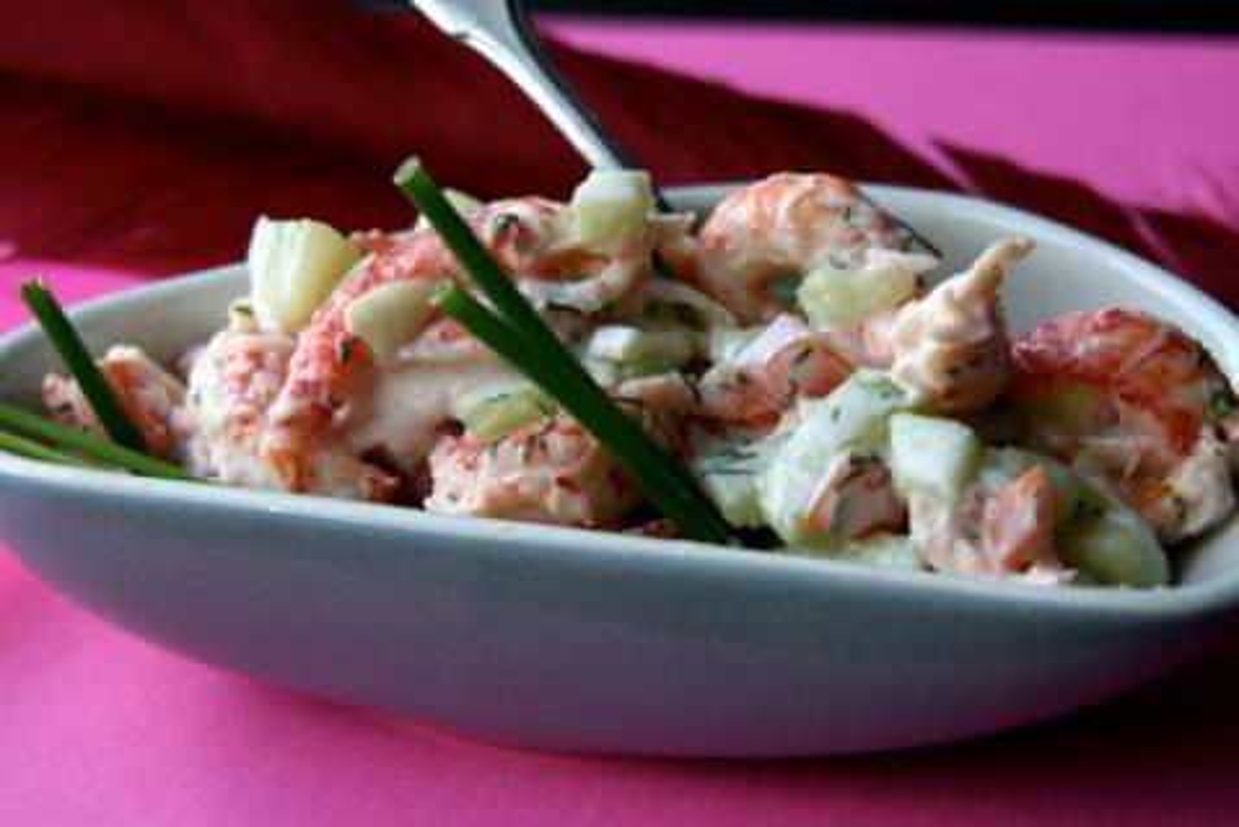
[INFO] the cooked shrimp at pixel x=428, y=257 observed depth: 44.6cm
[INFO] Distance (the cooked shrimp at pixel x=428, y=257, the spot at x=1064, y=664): 11.1cm
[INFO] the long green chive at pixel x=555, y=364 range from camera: 41.6cm
